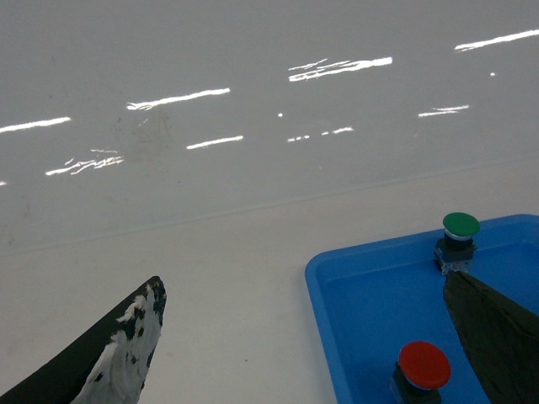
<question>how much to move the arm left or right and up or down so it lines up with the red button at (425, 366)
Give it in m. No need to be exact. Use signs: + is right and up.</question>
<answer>[0.11, -0.17]</answer>
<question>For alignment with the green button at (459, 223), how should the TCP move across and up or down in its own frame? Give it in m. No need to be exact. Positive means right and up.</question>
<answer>[0.20, -0.14]</answer>
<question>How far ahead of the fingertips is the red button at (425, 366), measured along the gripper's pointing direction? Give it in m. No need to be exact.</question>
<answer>0.09</answer>
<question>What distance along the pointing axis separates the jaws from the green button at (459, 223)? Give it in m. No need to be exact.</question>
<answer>0.25</answer>
